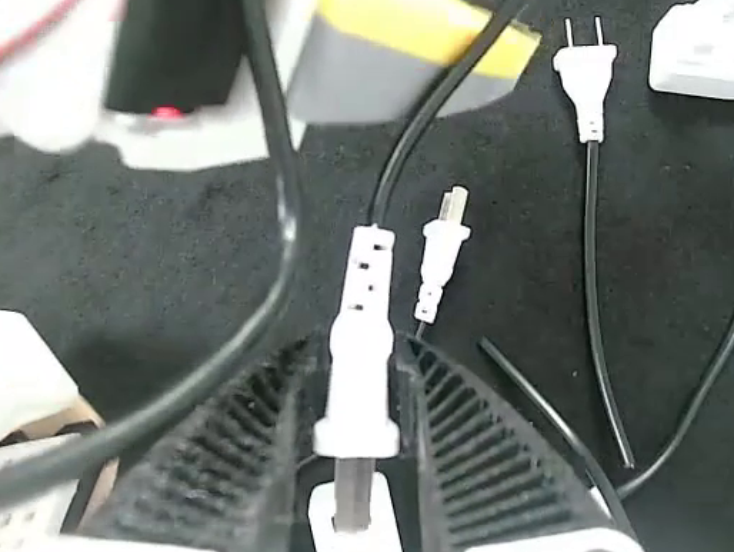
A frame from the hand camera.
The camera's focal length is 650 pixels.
The point at column 326, row 509: less than 44 centimeters from camera?
Answer:
yes
What's the difference between how far the point at column 666, row 316 is and how far the point at column 322, row 99 is from the camera? (Unit: centimeters)
Answer:
13.5 centimeters
What's the camera depth reading for the point at column 587, row 235? (Unit: centimeters)
Answer:
25.9 centimeters
Estimate depth: the point at column 233, row 236. (Unit: centimeters)
Answer:
26.9 centimeters
